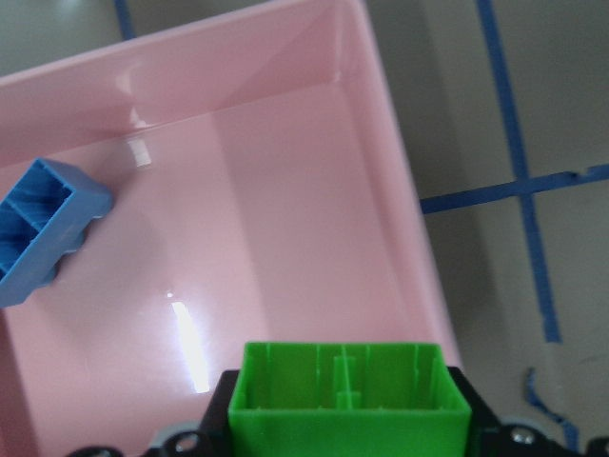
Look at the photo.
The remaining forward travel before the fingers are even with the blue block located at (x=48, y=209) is 0.111 m.
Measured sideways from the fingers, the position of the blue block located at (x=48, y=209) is 0.168 m to the left.
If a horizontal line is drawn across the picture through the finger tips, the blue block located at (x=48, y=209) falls above it.
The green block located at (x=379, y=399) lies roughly 0.018 m from the fingertips.
